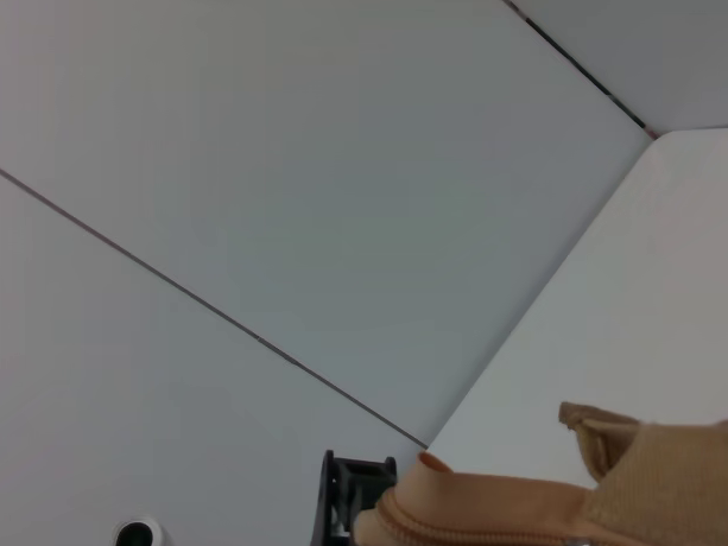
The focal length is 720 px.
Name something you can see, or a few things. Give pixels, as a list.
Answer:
- zipper (501, 539)

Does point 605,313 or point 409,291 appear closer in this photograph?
point 605,313

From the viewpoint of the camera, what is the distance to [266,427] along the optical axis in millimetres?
724

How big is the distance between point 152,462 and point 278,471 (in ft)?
0.405

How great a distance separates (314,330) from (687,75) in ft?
1.345

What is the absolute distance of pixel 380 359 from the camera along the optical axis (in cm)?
73.8

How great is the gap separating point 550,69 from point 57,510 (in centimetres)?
64.2

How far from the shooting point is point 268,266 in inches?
27.51

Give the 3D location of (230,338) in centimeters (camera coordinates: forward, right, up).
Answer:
(70.2, -13.0, -6.4)

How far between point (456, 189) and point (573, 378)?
22.4 centimetres

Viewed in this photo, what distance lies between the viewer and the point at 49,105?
63.7cm

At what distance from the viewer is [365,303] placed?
72.5cm

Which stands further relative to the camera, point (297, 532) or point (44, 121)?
point (297, 532)

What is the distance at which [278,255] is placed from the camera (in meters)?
0.699

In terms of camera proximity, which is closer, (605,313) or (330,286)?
(605,313)

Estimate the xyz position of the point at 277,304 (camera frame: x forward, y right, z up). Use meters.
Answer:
(0.707, -0.085, -0.031)

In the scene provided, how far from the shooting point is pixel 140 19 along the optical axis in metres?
0.641

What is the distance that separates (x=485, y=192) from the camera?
0.729 meters
